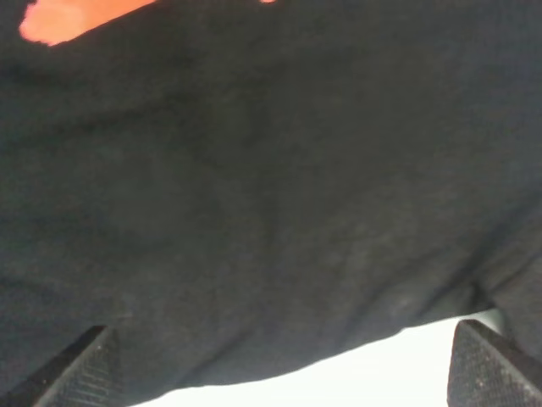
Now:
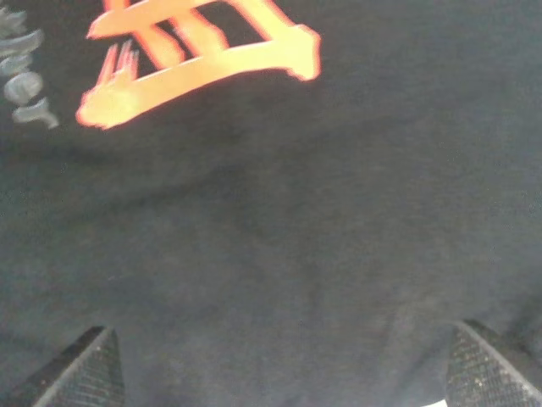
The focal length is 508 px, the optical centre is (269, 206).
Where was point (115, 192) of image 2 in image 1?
[61, 115]
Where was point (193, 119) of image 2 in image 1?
[145, 39]
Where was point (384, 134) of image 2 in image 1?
[345, 63]
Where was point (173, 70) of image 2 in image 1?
out of view
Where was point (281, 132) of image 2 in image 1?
[239, 57]
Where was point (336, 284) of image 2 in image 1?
[293, 219]
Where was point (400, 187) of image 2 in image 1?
[360, 121]
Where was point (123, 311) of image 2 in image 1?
[72, 242]
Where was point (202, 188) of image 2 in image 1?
[155, 115]
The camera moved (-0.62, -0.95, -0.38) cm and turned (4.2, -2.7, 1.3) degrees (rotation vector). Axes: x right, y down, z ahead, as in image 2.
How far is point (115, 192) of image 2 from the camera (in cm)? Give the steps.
Same point in image 1: (61, 115)
Lens distortion: small
With the camera's turn undone = (61, 115) rotated by (-4.2, 2.7, -1.3) degrees = (89, 159)
Shift in y = 159 - 192 = -33 px
Pixels from centre = 159 - 206 = -47 px
Depth = (focal length * move down - pixels from centre * move ahead) / shift = (508 * (-0.95) - (-47) * (-0.38)) / (-33) = (-482.6 - 17.86) / (-33) = -500.46 / (-33) = 15.2 cm
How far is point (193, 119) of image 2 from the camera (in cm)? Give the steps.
Same point in image 1: (145, 39)
Lens distortion: small
With the camera's turn undone = (145, 39) rotated by (-4.2, 2.7, -1.3) degrees = (169, 83)
Shift in y = 83 - 119 = -36 px
Pixels from centre = 83 - 206 = -123 px
Depth = (focal length * move down - pixels from centre * move ahead) / shift = (508 * (-0.95) - (-123) * (-0.38)) / (-36) = (-482.6 - 46.74) / (-36) = -529.34 / (-36) = 14.7 cm
